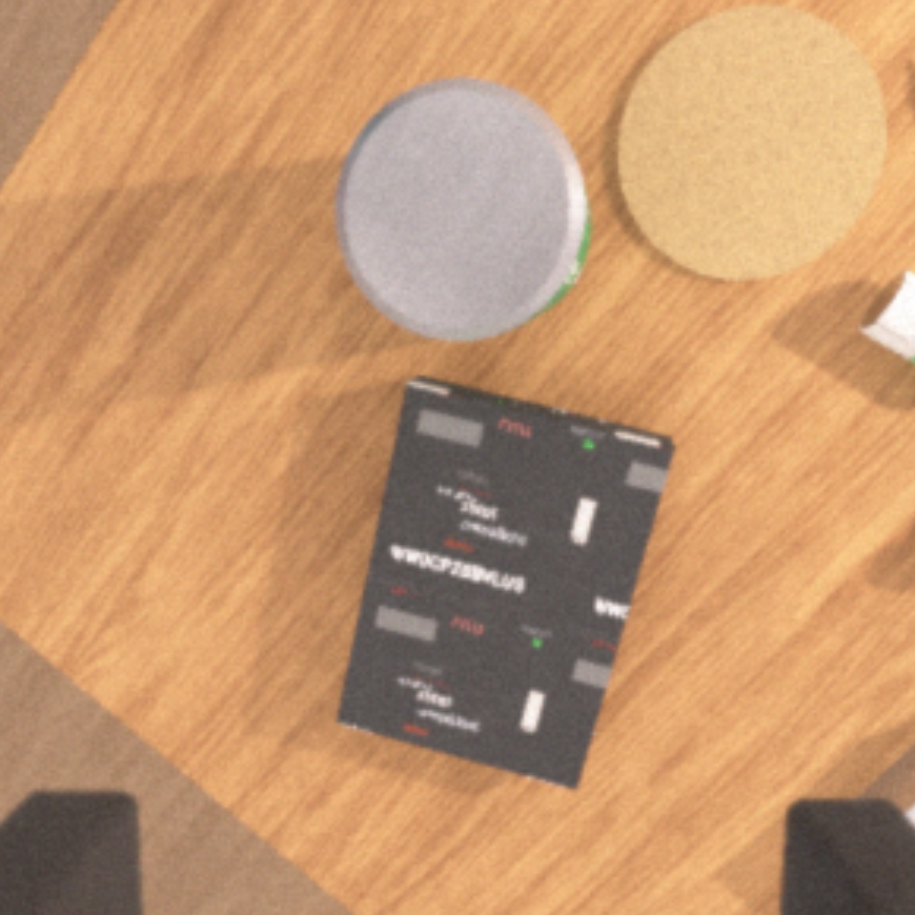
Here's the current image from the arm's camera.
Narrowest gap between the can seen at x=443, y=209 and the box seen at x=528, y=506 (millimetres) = 26
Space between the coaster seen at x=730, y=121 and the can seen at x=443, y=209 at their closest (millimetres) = 14
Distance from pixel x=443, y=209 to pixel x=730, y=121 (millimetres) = 145
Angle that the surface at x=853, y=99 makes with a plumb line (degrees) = 90
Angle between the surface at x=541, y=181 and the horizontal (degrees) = 0
